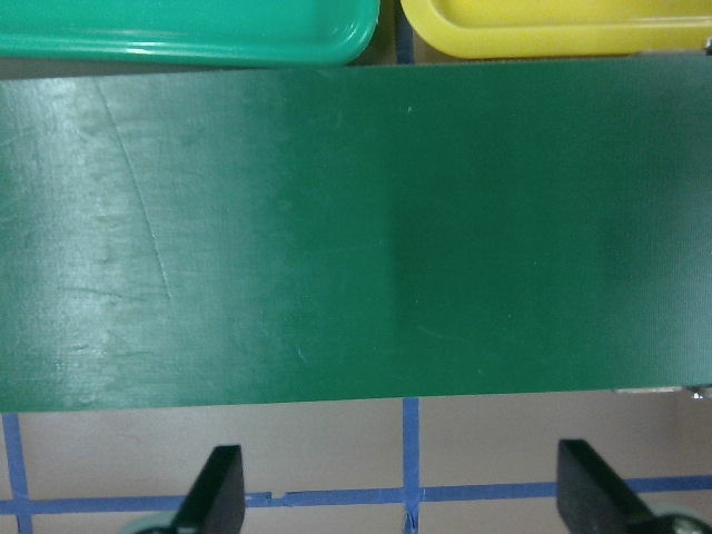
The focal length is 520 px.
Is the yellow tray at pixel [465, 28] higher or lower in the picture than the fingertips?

higher

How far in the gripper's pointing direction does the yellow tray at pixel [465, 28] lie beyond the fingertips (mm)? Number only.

121

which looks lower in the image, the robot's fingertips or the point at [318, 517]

the point at [318, 517]

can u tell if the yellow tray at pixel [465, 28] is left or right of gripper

right

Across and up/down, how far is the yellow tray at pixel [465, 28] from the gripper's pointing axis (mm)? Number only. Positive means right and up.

[42, 166]

